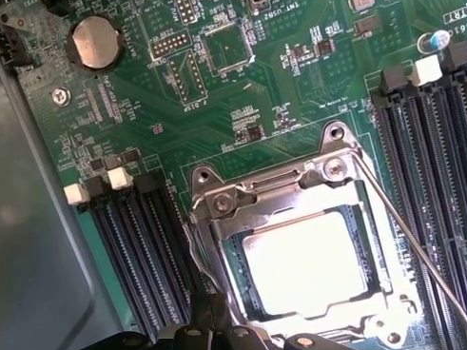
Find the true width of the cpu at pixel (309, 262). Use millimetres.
About 44 millimetres
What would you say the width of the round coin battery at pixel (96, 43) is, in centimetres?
About 1.9 centimetres
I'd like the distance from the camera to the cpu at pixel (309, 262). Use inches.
About 6.1 inches
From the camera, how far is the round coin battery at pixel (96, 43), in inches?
About 5.9 inches
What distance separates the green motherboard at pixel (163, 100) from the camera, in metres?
About 0.157 metres
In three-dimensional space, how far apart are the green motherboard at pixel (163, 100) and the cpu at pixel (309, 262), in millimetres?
About 91 millimetres
